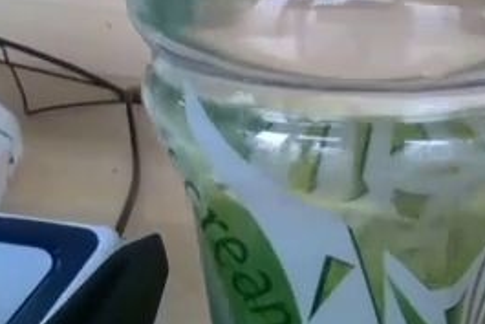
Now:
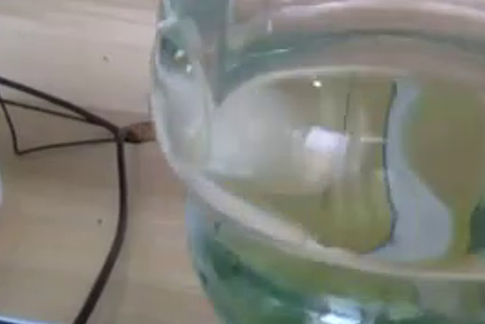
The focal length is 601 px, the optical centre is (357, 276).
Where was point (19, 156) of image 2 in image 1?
[29, 116]
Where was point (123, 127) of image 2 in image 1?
[127, 89]
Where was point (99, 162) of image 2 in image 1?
[110, 120]
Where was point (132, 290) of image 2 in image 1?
[152, 227]
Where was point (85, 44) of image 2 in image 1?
[89, 10]
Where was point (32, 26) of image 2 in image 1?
out of view
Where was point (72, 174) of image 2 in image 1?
[83, 131]
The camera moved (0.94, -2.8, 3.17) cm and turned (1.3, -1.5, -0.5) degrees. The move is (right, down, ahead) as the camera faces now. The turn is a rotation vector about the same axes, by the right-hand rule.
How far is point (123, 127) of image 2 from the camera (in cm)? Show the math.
Match in image 1: (127, 89)
Lens distortion: small
Corrected for the turn = (127, 89) rotated by (-1.3, 1.5, 0.5) degrees = (148, 104)
Shift in x = 148 - 123 = 25 px
Pixels from centre = 148 - 357 = -209 px
Depth = (focal length * move right - pixels from centre * move ahead) / shift = (601 * 0.94 - (-209) * 3.17) / 25 = (564.94 - (-662.53)) / 25 = 1227.47 / 25 = 49.1 cm
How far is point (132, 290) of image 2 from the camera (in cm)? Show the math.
Match in image 1: (152, 227)
Lens distortion: small
Corrected for the turn = (152, 227) rotated by (-1.3, 1.5, 0.5) degrees = (170, 239)
Shift in y = 239 - 290 = -51 px
Pixels from centre = 239 - 276 = -37 px
Depth = (focal length * move down - pixels from centre * move ahead) / shift = (601 * (-2.8) - (-37) * 3.17) / (-51) = (-1682.8 - (-117.29)) / (-51) = -1565.51 / (-51) = 30.7 cm
